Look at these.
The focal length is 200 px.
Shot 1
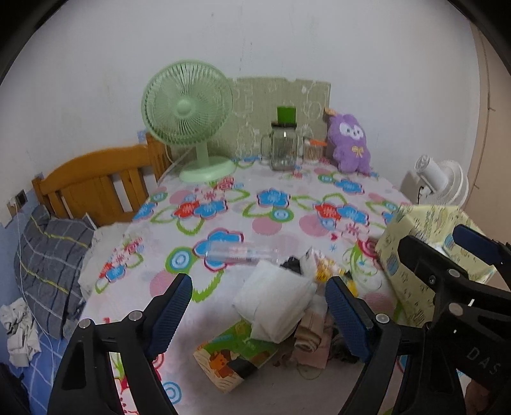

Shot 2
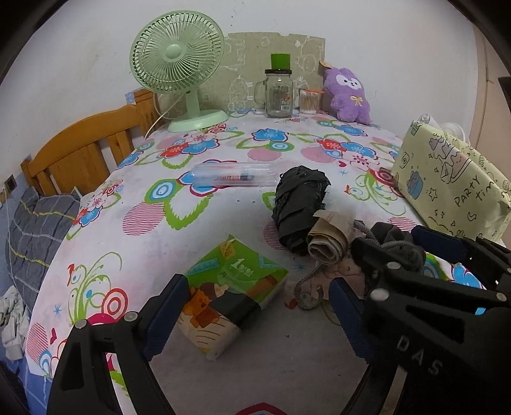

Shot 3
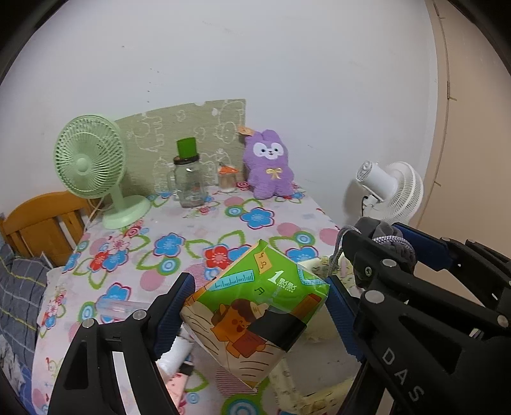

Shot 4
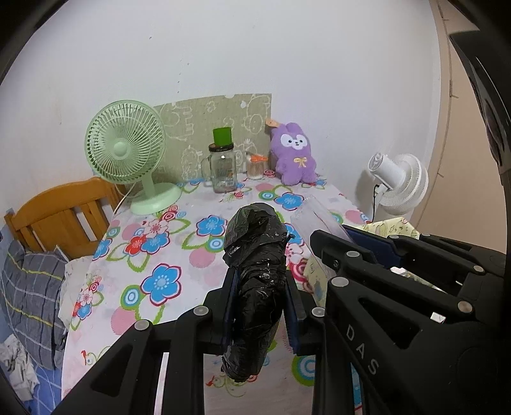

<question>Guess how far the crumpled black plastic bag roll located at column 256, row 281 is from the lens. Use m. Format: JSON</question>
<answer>{"result_m": 0.09}</answer>
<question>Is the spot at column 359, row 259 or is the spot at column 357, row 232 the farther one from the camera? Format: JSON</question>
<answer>{"result": "spot at column 357, row 232"}</answer>
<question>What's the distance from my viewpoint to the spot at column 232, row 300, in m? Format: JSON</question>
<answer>{"result_m": 0.09}</answer>
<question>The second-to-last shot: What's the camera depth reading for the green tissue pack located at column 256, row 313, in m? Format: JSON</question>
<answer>{"result_m": 0.09}</answer>
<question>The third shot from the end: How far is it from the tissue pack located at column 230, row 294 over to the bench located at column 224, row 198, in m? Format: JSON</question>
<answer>{"result_m": 0.13}</answer>
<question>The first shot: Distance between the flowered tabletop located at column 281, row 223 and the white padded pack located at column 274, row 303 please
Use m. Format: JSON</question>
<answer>{"result_m": 0.20}</answer>
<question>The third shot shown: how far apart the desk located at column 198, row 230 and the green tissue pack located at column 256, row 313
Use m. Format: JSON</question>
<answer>{"result_m": 0.37}</answer>
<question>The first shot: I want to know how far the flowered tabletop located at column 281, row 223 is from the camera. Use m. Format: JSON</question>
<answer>{"result_m": 0.36}</answer>
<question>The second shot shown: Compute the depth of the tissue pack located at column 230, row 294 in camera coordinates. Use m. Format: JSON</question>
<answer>{"result_m": 0.11}</answer>
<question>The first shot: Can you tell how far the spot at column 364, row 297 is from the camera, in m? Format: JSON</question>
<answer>{"result_m": 0.22}</answer>
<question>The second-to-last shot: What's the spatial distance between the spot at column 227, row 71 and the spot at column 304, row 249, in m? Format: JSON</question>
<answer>{"result_m": 0.54}</answer>
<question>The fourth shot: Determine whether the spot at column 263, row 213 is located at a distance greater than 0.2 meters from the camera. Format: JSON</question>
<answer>{"result": false}</answer>
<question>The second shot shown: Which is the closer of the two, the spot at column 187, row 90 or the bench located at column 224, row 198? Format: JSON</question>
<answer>{"result": "bench located at column 224, row 198"}</answer>
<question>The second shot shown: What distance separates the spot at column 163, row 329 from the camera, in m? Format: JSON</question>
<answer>{"result_m": 0.07}</answer>
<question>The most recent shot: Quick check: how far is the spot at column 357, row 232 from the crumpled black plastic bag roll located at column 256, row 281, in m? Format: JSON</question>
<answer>{"result_m": 0.08}</answer>
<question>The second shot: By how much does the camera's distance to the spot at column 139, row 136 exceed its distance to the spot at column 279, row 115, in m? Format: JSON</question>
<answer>{"result_m": 0.10}</answer>
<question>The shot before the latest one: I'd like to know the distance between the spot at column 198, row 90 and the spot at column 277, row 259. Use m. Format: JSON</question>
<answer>{"result_m": 0.58}</answer>
